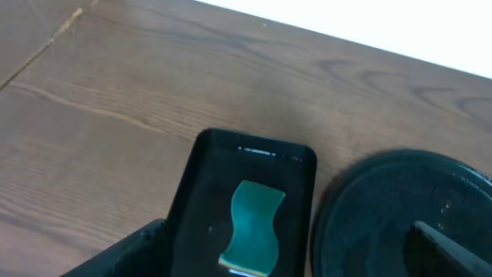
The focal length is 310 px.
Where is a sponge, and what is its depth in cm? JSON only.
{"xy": [254, 227], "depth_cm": 41.4}
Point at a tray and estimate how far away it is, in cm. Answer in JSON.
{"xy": [198, 205], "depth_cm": 44.9}
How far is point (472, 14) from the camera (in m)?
0.563
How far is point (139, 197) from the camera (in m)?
0.448
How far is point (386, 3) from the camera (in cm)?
58.7
